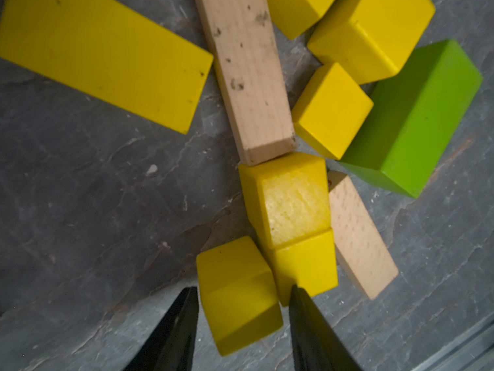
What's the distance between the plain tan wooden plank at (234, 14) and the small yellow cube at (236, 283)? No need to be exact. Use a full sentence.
Going straight from the plain tan wooden plank at (234, 14) to the small yellow cube at (236, 283) covers 10 cm.
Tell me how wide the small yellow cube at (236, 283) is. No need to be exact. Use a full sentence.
The span of the small yellow cube at (236, 283) from edge to edge is 3 cm.
